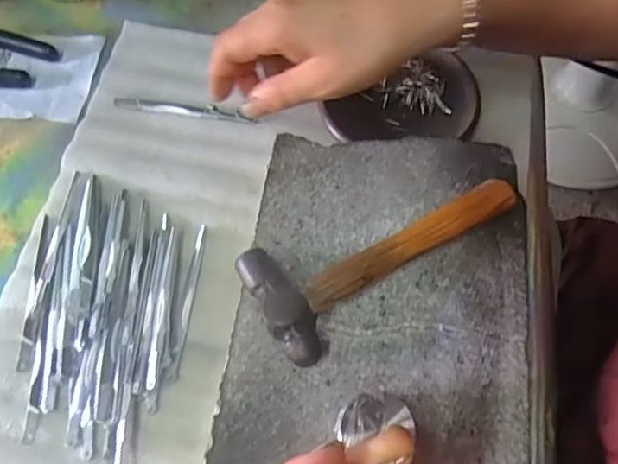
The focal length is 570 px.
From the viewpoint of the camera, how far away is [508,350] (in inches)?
11.42

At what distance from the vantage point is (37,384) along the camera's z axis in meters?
0.328

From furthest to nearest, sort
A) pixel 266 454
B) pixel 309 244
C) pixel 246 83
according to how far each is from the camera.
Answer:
pixel 246 83, pixel 309 244, pixel 266 454

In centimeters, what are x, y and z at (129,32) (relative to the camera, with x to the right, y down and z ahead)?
(-14.3, -15.9, 44.9)

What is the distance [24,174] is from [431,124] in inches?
11.59

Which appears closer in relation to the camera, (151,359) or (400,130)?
(151,359)

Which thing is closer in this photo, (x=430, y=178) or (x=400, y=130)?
(x=430, y=178)

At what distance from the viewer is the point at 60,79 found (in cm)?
43.8

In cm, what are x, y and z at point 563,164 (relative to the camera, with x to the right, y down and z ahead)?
(45.2, -12.0, 101.0)

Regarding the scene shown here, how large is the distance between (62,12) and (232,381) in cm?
36.7

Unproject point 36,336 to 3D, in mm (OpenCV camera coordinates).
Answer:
(-164, 63, 342)

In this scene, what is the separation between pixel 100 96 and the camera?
1.392 feet

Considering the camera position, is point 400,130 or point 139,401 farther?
point 400,130

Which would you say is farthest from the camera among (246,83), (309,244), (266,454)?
(246,83)

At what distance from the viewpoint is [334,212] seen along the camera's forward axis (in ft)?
1.060

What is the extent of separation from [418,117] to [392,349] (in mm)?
196

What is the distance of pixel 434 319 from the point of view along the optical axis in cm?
29.6

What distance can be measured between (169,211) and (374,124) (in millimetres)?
158

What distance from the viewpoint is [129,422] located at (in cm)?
31.4

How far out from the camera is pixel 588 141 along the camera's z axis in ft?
3.223

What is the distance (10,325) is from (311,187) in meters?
0.202

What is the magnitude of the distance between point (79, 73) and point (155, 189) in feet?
0.421

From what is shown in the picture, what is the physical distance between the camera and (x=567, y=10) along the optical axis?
320mm
